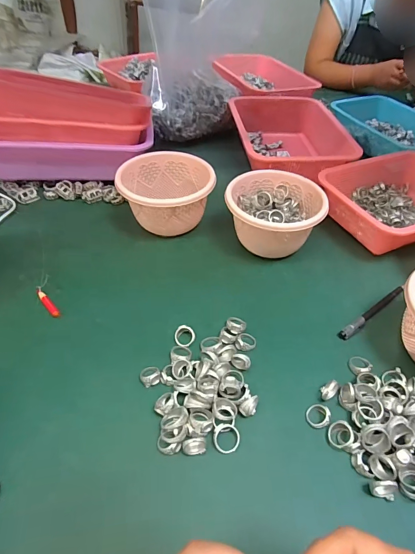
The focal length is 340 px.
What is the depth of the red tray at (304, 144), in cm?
74.5
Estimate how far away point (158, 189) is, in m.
0.507
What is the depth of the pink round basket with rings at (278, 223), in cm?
52.9
